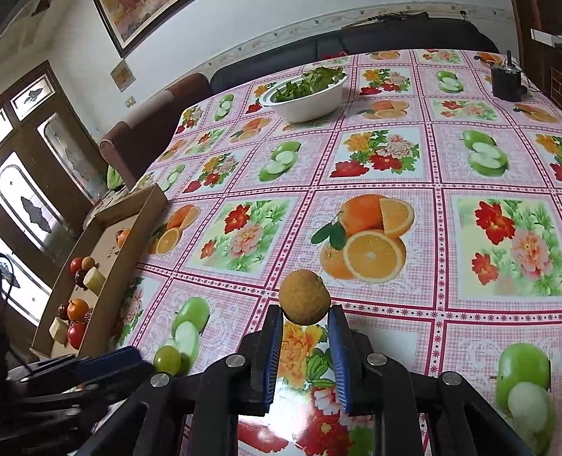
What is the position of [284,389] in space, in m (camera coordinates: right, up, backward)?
(0.000, -0.096, -0.130)

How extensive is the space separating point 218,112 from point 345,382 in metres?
0.629

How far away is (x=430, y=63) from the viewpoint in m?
0.362

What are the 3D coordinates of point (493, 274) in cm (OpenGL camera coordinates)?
(14.0, -2.8, -12.1)

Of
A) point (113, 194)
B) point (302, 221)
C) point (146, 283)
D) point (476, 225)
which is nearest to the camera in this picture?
point (476, 225)

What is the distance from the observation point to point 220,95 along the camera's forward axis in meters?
0.590

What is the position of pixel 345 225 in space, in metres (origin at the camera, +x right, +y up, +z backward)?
(0.053, 0.003, -0.205)

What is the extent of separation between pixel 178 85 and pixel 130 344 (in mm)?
1891

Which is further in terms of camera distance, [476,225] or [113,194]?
[113,194]

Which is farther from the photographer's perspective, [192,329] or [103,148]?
[103,148]

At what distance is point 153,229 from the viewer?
34.4 centimetres

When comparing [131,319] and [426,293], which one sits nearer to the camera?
[426,293]

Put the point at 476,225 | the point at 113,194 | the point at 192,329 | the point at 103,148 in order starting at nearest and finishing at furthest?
the point at 476,225
the point at 192,329
the point at 103,148
the point at 113,194

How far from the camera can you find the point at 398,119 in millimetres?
293

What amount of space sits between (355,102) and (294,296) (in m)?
0.387

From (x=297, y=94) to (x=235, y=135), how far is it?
0.152m

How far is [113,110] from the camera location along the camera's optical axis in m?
2.267

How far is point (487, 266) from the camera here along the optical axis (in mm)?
127

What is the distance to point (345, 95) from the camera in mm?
407

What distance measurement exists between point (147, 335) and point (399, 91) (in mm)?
503

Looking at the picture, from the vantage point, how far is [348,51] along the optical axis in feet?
3.637

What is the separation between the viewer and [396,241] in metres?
0.174
